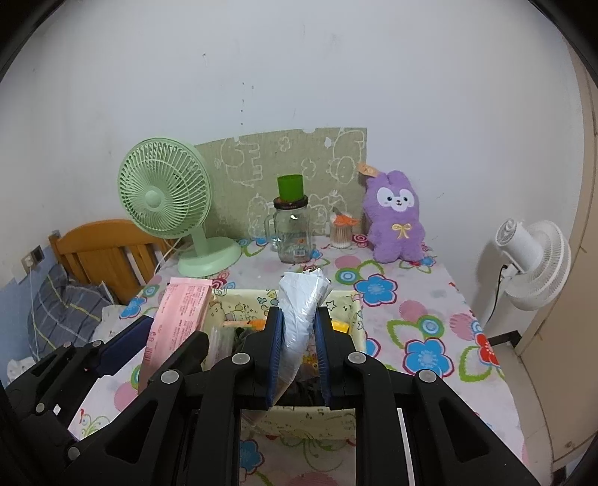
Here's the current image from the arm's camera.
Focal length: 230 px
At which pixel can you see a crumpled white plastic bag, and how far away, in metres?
(301, 303), 0.116 m
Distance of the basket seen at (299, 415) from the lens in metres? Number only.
0.147
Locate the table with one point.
(422, 322)
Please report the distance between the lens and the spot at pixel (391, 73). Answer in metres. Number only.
0.386
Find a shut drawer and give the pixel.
Not in frame.
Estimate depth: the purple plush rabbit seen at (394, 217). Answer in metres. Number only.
0.457
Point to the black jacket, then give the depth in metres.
No black jacket in this image.
